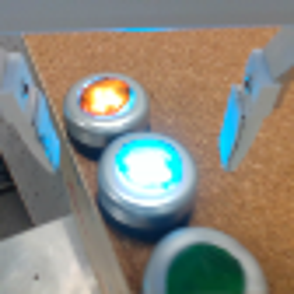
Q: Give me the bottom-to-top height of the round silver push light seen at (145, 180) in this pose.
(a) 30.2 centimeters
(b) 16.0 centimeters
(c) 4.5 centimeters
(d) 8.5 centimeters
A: c
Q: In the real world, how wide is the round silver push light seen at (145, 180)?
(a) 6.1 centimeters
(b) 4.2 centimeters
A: a
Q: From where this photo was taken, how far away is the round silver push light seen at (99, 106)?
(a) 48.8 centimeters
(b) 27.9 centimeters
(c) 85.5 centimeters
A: b
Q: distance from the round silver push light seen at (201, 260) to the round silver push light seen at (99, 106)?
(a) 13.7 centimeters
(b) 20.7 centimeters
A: a
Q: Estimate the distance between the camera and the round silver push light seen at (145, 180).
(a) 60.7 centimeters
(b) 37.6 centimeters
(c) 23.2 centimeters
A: c
